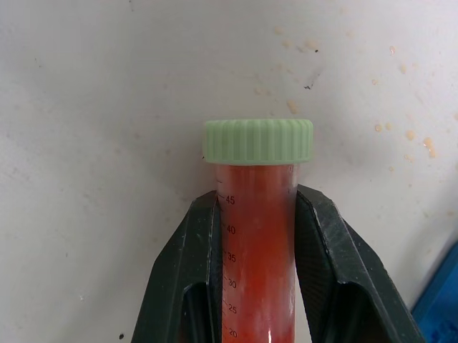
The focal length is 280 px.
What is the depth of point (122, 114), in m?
0.091
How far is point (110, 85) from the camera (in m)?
0.089
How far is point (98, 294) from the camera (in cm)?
10.1
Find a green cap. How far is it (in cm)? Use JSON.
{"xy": [239, 142], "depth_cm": 7.6}
